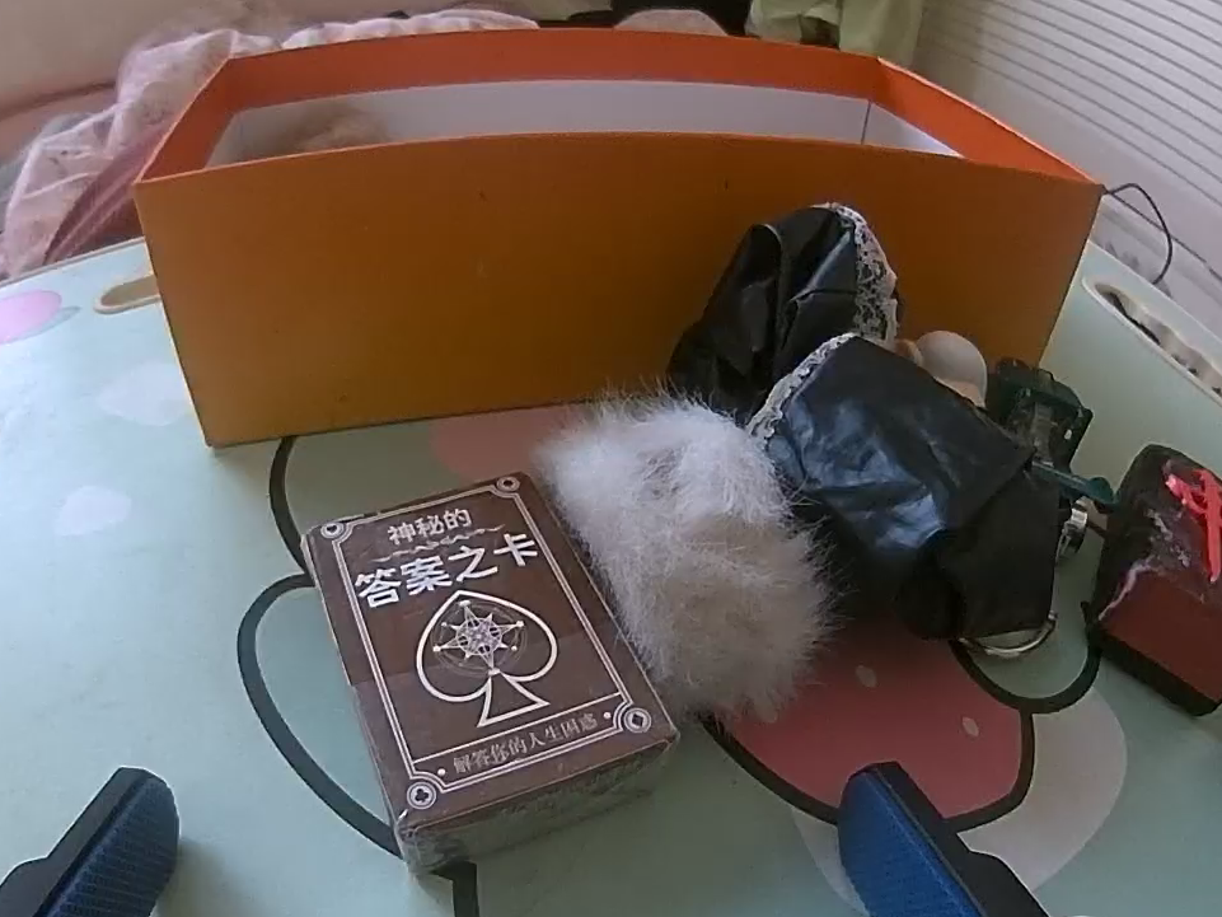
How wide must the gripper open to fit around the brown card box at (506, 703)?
37 millimeters

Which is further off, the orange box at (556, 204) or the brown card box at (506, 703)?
the orange box

